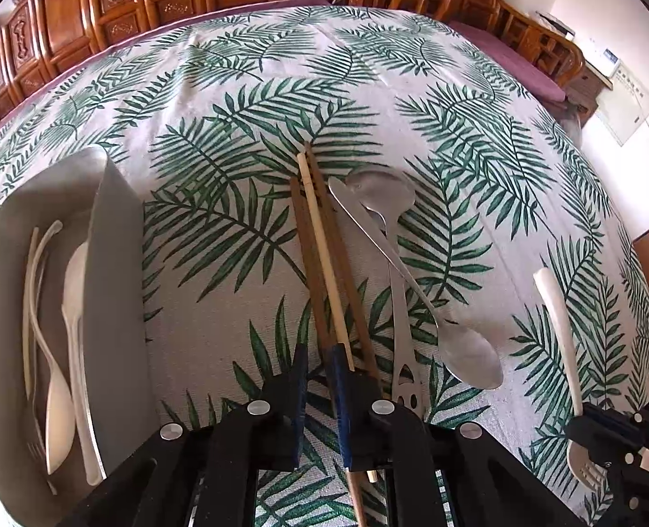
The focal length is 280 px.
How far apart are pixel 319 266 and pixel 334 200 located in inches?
1.79

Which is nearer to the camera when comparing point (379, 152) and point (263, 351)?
point (263, 351)

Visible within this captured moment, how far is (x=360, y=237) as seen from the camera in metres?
0.159

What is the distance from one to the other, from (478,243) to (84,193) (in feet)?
0.861

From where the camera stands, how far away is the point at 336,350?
117 millimetres

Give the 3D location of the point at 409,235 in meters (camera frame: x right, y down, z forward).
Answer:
(0.050, -0.017, 0.163)

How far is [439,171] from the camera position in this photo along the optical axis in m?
0.189

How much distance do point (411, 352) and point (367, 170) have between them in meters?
0.118

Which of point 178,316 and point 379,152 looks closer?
point 178,316

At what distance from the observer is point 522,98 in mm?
289

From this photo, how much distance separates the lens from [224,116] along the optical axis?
0.197 metres

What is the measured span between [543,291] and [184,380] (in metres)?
0.182

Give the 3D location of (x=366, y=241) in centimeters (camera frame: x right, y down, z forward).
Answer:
(2.3, -1.3, 15.9)

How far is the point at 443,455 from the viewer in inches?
2.38

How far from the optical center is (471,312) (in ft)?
0.480

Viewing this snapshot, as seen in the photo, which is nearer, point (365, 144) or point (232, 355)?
point (232, 355)

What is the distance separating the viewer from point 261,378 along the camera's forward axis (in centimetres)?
12.4
